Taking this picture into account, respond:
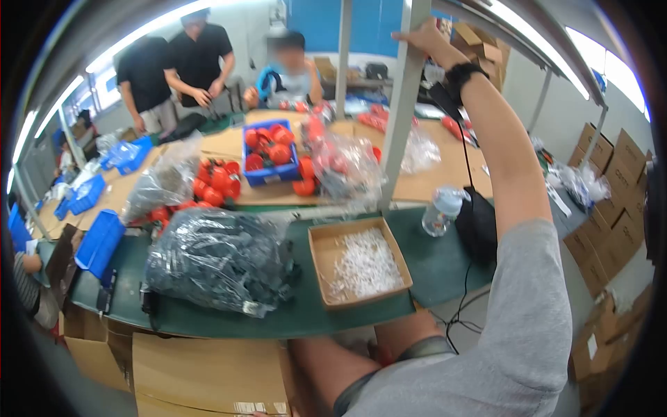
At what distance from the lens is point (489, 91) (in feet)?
0.586

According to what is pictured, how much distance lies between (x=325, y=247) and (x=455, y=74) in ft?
1.439

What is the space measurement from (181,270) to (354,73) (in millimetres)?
2216

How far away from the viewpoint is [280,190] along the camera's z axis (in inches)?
25.64

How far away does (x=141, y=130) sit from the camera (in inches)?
43.05

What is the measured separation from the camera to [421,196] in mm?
757

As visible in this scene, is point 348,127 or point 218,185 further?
point 348,127

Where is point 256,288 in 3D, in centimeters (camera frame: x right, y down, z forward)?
(-15.8, 16.0, 39.3)

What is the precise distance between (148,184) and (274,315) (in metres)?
0.555

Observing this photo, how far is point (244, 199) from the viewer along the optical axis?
0.611m

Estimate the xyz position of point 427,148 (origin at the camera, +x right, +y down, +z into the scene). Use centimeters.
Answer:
(33.0, -22.1, 68.8)

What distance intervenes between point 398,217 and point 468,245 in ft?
0.753

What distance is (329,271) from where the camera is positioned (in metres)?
0.458

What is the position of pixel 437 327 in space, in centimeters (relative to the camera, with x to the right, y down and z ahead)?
(29.9, 34.0, 50.1)

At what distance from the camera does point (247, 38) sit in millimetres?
1592

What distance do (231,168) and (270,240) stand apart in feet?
1.257

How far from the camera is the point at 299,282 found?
17.68 inches

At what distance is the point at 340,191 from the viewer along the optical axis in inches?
23.21

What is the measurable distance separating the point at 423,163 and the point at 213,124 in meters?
1.141
